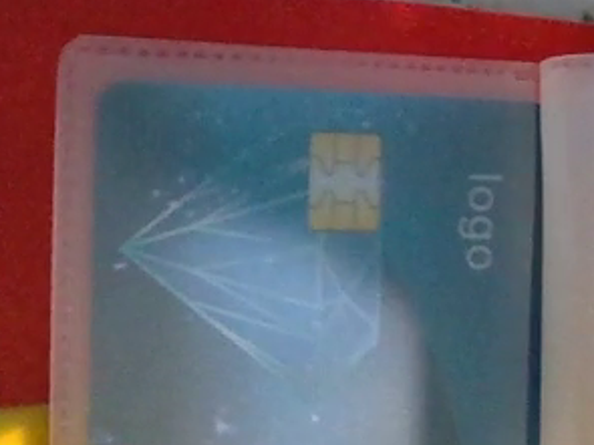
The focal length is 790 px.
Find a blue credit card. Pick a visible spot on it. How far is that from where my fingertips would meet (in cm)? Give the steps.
Where the fingertips would meet: at (354, 444), depth: about 9.3 cm
Blue credit card: at (284, 359), depth: about 9.2 cm
Forward = object depth - fingertip depth = 9.2 - 9.3 = -0.1 cm
Right of the fingertips: about -0.8 cm
Down from the fingertips: about -1.0 cm
Total distance = sqrt(forward^2 + right^2 + down^2) = sqrt((-0.1)^2 + (-0.8)^2 + (-1.0)^2) = 1.3 cm
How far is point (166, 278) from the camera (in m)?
0.090
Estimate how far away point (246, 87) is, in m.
0.092
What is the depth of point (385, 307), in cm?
9.5
